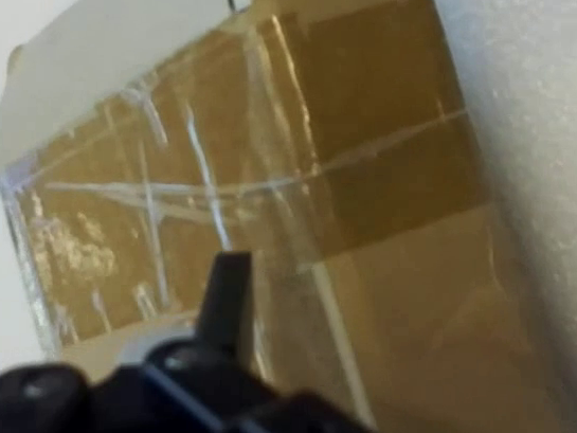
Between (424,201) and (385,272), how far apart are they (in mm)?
17

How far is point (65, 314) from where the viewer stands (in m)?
0.212

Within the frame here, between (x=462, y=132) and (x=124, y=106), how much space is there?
0.258ft

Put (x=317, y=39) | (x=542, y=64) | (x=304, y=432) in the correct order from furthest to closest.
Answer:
(x=542, y=64) > (x=317, y=39) > (x=304, y=432)

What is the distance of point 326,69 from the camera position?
0.153 m

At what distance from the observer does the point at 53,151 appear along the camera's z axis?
20.6cm

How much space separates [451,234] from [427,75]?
3.4 cm

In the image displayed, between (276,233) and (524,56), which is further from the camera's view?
(524,56)

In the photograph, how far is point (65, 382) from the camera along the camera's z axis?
10.9cm

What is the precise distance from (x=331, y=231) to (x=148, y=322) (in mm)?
60

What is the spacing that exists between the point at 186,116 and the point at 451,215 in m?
0.060

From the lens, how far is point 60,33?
0.213 meters

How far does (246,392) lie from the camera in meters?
0.106

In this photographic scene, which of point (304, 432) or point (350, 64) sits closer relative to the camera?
point (304, 432)

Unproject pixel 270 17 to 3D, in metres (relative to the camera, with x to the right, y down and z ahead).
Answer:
(-0.003, -0.039, 0.151)

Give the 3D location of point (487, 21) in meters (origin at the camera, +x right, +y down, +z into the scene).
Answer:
(0.051, -0.050, 0.195)

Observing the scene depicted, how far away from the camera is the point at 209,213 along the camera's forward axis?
16.7 cm

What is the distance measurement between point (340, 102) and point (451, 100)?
2.6 cm

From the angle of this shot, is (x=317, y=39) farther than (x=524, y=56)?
No

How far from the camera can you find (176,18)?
0.172 meters

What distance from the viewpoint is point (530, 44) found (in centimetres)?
19.0

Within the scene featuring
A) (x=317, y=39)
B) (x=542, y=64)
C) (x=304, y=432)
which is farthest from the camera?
(x=542, y=64)

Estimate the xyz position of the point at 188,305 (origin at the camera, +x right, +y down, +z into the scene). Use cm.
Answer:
(-2.2, 2.0, 17.5)
